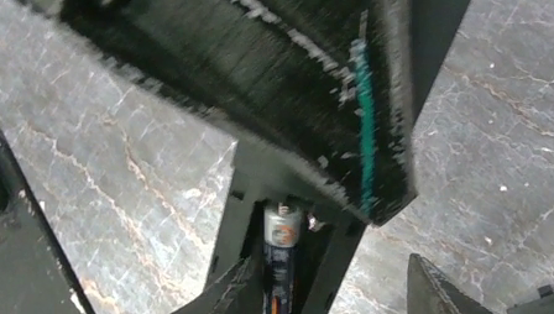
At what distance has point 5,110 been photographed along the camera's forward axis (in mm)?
363

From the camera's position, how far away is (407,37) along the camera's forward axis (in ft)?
0.329

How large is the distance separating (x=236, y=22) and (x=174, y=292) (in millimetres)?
219

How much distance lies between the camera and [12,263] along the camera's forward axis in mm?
331

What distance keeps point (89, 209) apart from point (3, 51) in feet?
0.429

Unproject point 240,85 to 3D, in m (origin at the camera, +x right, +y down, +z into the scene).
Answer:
(-0.007, -0.014, 0.109)

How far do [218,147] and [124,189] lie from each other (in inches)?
2.44

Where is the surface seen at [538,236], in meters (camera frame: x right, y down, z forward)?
(0.122, 0.037, 0.235)

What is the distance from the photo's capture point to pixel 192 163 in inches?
12.12

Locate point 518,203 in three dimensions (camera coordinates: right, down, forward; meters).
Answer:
(0.115, 0.022, 0.242)

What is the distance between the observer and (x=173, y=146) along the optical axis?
31.5 centimetres

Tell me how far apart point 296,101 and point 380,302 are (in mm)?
172

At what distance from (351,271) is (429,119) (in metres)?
0.086

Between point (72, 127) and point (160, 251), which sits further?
point (72, 127)

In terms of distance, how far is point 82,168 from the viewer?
1.090 feet

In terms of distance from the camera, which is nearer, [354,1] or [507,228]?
[354,1]

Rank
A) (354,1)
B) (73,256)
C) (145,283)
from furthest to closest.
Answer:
1. (73,256)
2. (145,283)
3. (354,1)

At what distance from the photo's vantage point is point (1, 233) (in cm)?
34.0

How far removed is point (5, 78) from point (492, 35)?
0.986 feet

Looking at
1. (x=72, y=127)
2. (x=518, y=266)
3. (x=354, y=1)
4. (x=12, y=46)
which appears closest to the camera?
(x=354, y=1)

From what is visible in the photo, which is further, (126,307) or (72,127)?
(72,127)

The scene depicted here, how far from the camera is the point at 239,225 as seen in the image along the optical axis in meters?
0.140

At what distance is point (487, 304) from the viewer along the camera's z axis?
9.29 inches
